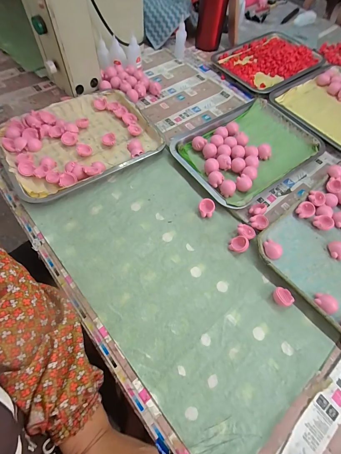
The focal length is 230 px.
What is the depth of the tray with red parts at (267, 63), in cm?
69.5
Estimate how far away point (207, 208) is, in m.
0.422
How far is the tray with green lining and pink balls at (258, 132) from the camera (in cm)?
50.4
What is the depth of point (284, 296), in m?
0.355
